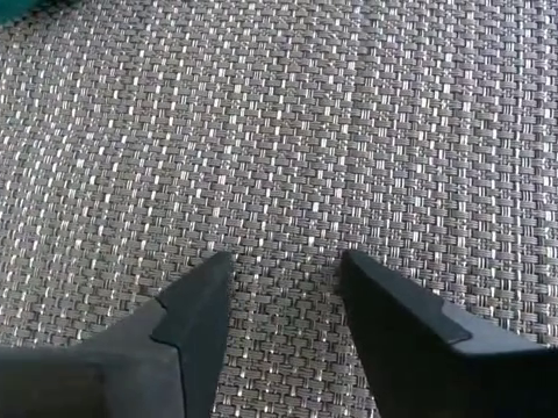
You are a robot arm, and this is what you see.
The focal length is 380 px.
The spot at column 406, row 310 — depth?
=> 70 millimeters
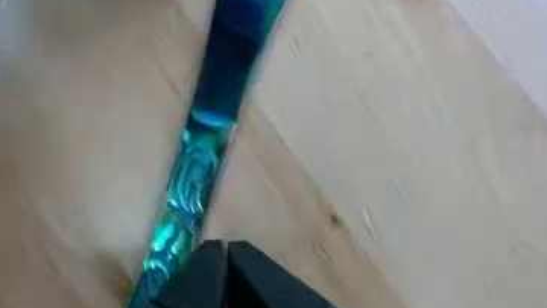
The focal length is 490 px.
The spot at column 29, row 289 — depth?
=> 104 millimeters
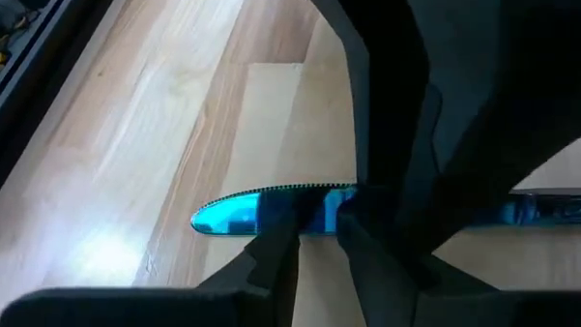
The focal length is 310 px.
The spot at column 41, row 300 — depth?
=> 35 millimeters
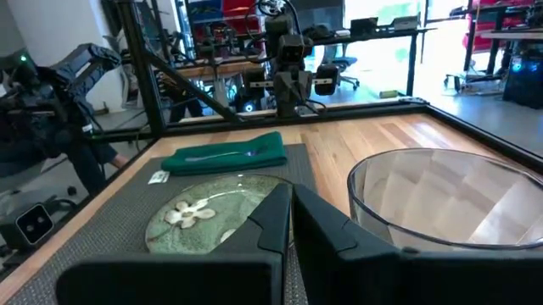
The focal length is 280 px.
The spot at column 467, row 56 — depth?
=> 3805 millimeters
